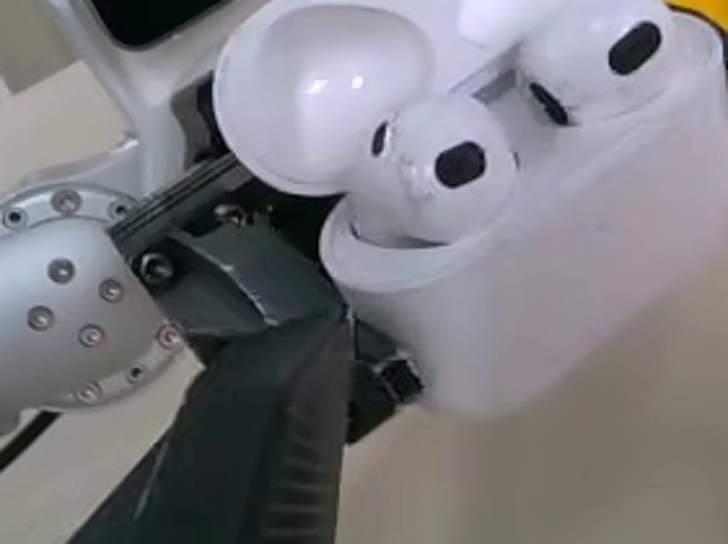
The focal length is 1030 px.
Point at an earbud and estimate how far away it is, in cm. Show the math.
Pixel: (597, 58)
Opposite edges: (541, 111), (663, 3)
Size in pixels = √((663 − 541)² + (111 − 3)²) = 163 px
Physical size ≈ 1.9 cm
Distance from the camera = focal length × physical size / size in pixels = 1030 × 1.9 / 163 = 12.0 cm
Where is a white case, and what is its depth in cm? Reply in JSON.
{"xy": [620, 211], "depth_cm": 12.2}
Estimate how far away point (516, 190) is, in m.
0.119
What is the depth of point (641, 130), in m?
0.120
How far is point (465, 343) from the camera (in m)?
0.125
